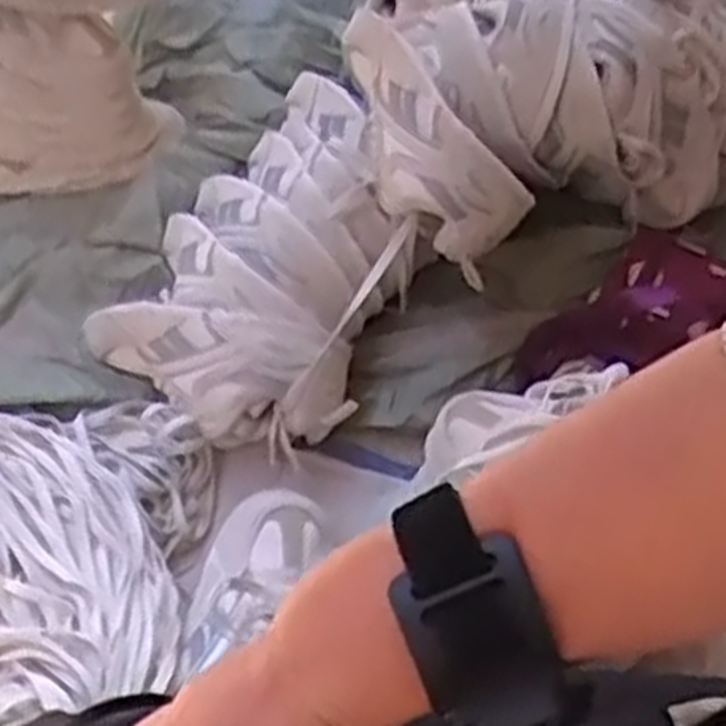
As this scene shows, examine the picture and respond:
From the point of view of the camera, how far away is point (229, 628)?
761 millimetres

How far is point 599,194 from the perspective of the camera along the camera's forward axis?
1.042 metres

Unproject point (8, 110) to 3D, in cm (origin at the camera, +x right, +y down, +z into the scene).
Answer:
(-32.3, -23.1, 106.4)

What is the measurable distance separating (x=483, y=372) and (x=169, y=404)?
10.31 inches

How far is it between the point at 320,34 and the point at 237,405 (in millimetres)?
540

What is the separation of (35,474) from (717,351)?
24.88 inches

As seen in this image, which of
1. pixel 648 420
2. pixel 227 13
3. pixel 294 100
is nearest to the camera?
pixel 648 420

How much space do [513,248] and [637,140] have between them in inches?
6.12

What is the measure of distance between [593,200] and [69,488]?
546mm

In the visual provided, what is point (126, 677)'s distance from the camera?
73.0 centimetres

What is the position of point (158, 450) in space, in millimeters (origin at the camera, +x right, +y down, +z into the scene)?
(-159, 67, 924)

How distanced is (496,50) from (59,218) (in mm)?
464

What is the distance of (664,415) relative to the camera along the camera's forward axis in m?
0.304

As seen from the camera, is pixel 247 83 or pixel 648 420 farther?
pixel 247 83

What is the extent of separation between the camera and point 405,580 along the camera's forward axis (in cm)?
30.7

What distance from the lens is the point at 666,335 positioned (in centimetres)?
97.7

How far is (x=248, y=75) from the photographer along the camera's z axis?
3.846 feet

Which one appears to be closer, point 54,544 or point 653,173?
point 54,544

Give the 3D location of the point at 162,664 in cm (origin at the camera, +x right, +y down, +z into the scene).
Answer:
(-12.5, 18.9, 75.9)

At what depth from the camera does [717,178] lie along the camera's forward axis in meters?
1.035

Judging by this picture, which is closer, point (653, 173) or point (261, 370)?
point (261, 370)

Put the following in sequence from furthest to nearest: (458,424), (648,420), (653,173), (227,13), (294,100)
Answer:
(227,13) → (294,100) → (653,173) → (458,424) → (648,420)

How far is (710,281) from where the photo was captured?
1018mm
